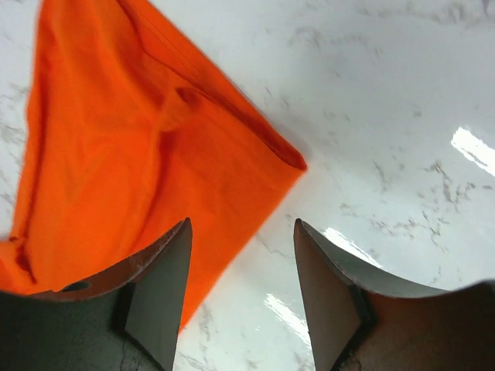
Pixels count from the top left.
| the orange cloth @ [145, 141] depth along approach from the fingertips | 0.118 meters |
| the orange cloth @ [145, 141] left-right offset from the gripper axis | left 0.084 meters |
